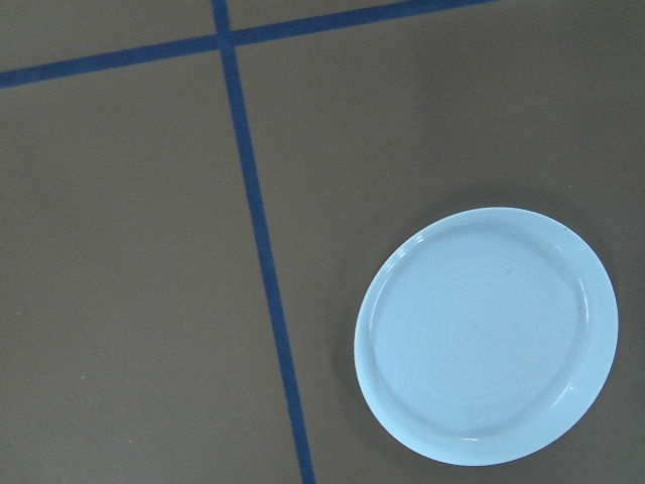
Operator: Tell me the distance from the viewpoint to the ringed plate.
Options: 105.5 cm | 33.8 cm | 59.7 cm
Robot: 33.8 cm
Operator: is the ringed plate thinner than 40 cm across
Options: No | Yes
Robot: Yes
